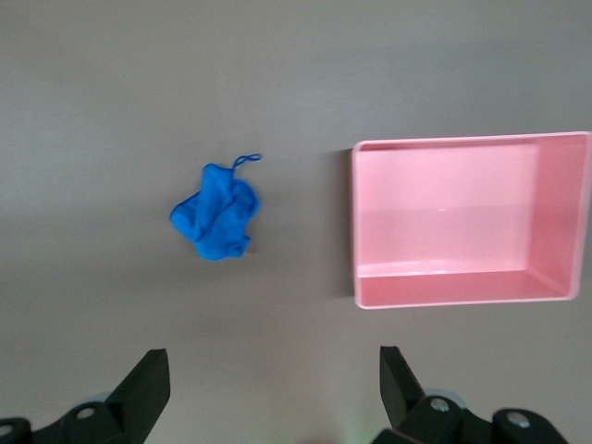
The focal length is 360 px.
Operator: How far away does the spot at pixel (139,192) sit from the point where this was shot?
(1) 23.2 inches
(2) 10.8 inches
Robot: (1) 23.2 inches
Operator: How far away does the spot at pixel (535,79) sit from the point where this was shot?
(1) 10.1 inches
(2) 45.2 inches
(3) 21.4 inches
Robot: (3) 21.4 inches
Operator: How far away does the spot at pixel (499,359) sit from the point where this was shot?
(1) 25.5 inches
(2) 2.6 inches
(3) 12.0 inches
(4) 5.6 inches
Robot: (1) 25.5 inches
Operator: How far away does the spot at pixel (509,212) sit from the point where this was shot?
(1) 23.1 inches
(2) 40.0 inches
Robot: (1) 23.1 inches
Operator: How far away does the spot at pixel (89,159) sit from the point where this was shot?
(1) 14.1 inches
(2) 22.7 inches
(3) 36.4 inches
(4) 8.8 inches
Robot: (2) 22.7 inches
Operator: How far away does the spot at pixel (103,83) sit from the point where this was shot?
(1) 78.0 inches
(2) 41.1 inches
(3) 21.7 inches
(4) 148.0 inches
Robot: (3) 21.7 inches
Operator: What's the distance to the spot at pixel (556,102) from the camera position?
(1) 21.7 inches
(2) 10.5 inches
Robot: (1) 21.7 inches
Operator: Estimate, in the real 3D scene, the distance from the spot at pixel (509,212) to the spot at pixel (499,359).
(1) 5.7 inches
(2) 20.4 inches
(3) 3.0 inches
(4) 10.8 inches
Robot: (4) 10.8 inches
